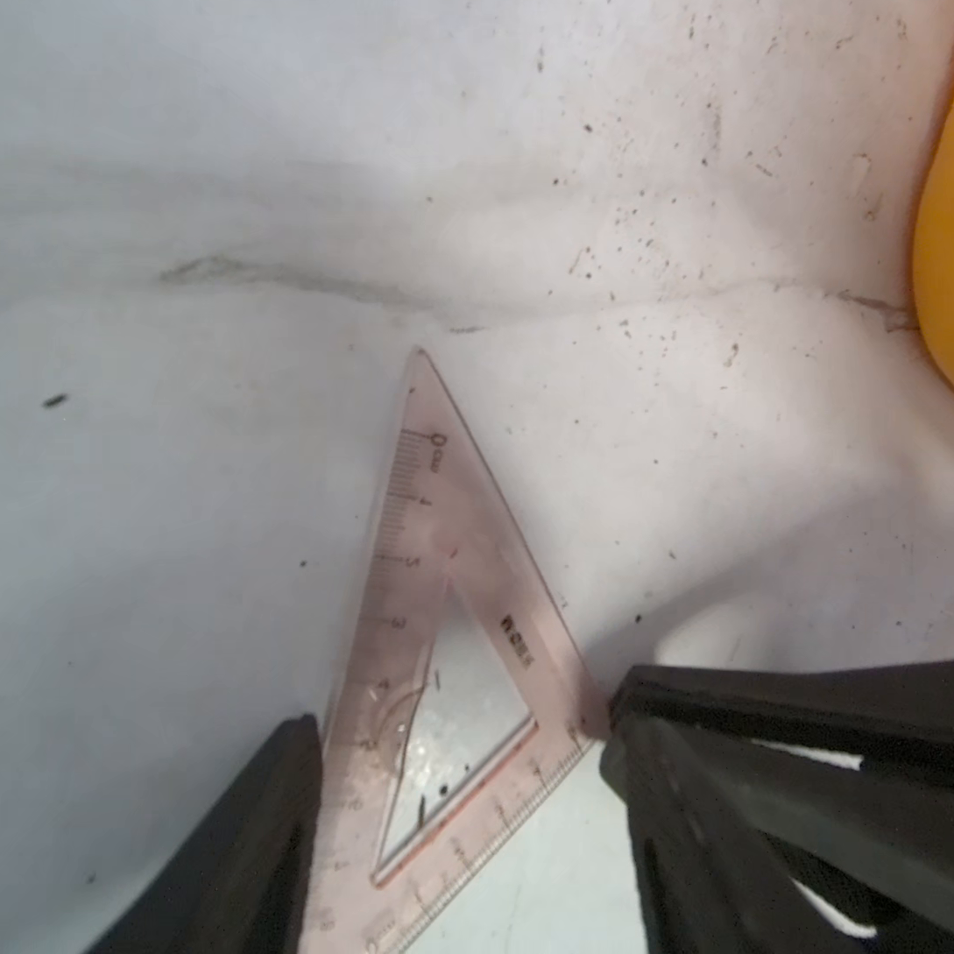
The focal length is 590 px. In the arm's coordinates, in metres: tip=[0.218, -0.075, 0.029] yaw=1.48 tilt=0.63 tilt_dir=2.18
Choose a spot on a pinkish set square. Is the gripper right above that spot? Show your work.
Pinkish set square: pixel (472, 576)
Going straight down, the gripper lands at: (438, 703)
Offset right in the image ~ 0.006 m
Offset up in the image ~ 0.022 m
Image right, in the arm's axes = (cos(yaw), sin(yaw)) = (cos(1.48), sin(1.48)) = (0.091, 0.996)
Image up, in the arm's axes = (-sin(yaw), cos(yaw)) = (-0.996, 0.091)
Move = offset right * image right + offset up * image up = 0.006 * (0.091, 0.996) + 0.022 * (-0.996, 0.091) = (-0.021, 0.008) m
Target = tip + move = (0.218, -0.075) + (-0.021, 0.008) = (0.197, -0.067) m
Length of the move = sqrt((-0.021)**2 + 0.008**2) = 0.022 m
Lined up (within 0.02 m)? 0.022 >= 0.02, so no
